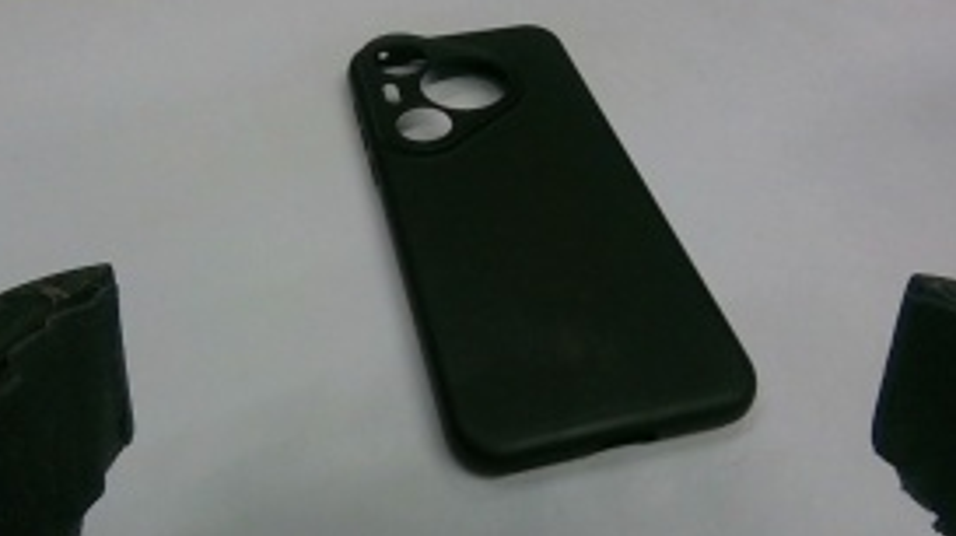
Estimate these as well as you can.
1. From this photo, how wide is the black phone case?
about 3 inches
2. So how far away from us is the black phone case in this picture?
about 7 inches
